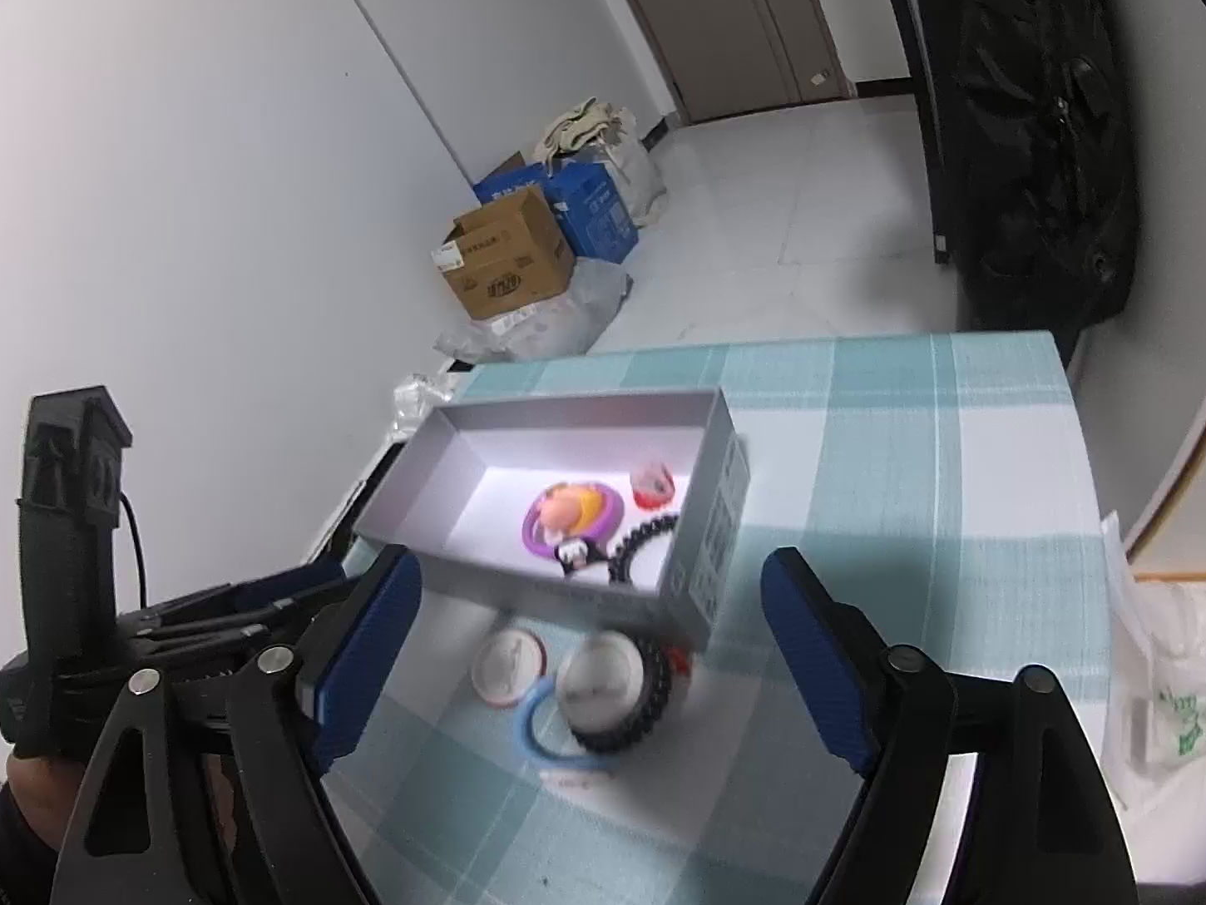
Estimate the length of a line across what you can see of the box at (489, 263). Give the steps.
Actual size ~ 29.5 cm
Edge pixels: (446, 282), (561, 232)
Size in pixels = sqrt((561 - 446)**2 + (282 - 232)**2) = 125 px
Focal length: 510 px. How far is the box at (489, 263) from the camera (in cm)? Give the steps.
Distance from the camera = focal length * actual size / size in pixels = 510 * 29.5 / 125 = 120.4 cm
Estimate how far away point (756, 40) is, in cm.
175.5
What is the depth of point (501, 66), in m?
1.35
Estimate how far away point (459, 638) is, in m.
0.25
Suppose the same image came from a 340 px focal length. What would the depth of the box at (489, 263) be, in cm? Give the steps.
Distance from the camera = focal length * actual size / size in pixels = 340 * 29.5 / 125 = 80.2 cm
